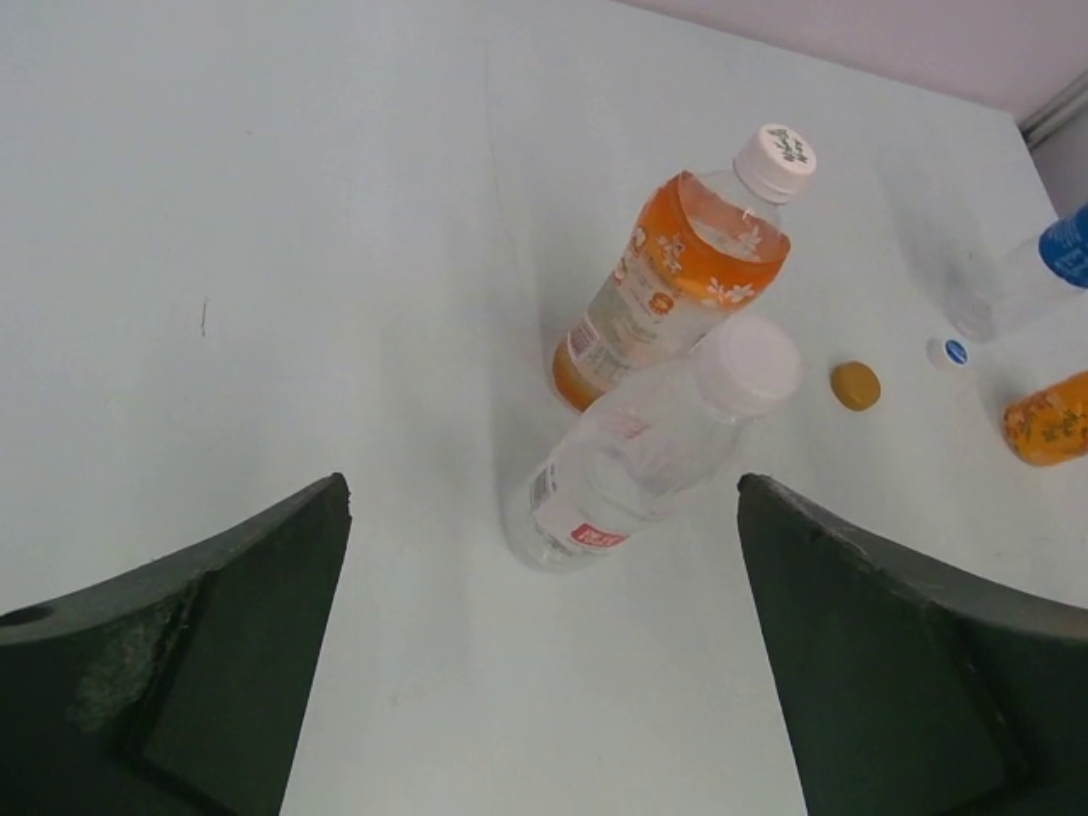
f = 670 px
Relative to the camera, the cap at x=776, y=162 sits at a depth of 27 cm.
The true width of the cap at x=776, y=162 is 3 cm.
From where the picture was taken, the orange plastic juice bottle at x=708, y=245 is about 30 cm away.
